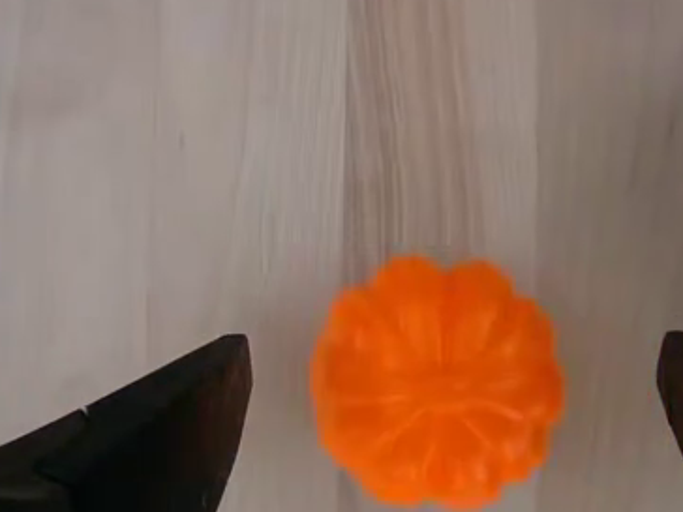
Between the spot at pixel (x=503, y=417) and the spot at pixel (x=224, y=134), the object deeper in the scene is the spot at pixel (x=224, y=134).
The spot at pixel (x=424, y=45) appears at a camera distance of 5.8 inches.
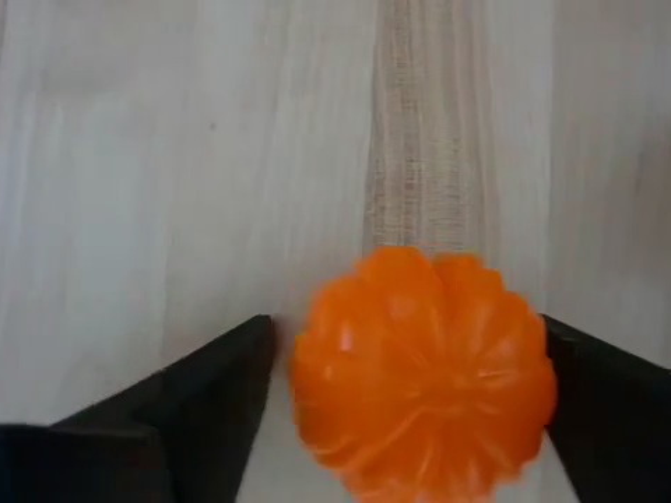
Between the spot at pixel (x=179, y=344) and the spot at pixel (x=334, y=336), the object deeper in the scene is the spot at pixel (x=179, y=344).
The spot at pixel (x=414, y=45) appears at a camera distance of 4.5 inches.
